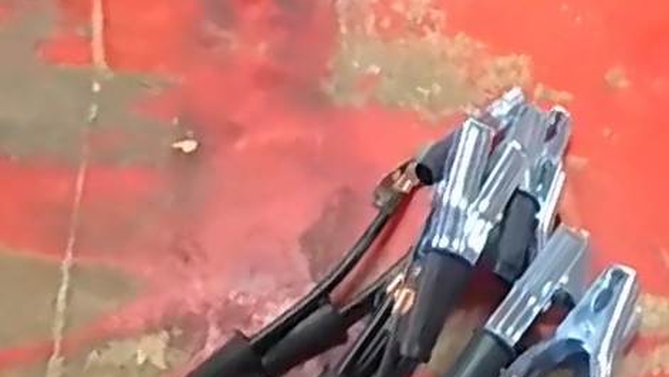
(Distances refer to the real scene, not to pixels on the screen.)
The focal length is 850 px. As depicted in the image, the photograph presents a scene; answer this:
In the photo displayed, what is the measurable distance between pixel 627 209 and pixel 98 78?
40.9cm

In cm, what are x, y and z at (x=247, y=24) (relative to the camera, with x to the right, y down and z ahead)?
(-6.9, -13.2, 70.7)

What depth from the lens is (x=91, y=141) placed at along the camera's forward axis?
0.649m

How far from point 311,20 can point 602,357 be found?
37.8 cm

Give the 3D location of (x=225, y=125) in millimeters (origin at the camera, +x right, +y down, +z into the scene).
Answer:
(-80, -47, 653)

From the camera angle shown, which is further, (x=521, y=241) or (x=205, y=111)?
(x=205, y=111)

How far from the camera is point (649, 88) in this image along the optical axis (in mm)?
654

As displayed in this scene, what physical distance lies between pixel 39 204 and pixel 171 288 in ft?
0.377

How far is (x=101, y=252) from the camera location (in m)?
0.599

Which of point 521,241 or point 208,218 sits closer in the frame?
point 521,241

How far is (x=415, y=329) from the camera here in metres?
0.459

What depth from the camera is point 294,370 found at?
1.789 ft

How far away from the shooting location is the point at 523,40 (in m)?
0.686

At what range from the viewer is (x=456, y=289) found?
48.4 cm

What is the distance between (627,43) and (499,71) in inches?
4.55

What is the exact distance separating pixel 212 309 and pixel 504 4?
350 mm

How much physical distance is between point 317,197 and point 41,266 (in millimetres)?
185

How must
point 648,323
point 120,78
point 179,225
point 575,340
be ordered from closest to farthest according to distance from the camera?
point 575,340 < point 648,323 < point 179,225 < point 120,78

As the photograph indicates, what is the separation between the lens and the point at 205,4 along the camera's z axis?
0.717m

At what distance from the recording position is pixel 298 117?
2.157ft

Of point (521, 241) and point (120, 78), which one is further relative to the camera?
point (120, 78)

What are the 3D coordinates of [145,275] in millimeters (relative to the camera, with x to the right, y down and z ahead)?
(-124, 58, 590)

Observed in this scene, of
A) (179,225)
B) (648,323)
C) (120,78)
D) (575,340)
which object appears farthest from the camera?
(120,78)
